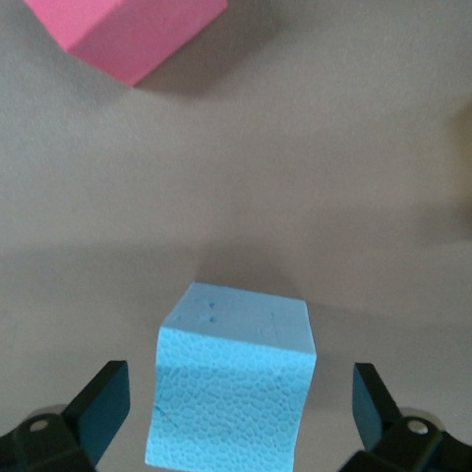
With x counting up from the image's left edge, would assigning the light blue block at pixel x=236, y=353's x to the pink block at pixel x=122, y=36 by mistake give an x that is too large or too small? Too large
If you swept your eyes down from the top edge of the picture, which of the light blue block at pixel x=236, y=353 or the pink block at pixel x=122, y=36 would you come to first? The pink block
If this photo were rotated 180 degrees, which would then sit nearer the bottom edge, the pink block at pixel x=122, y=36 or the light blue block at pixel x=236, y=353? The pink block
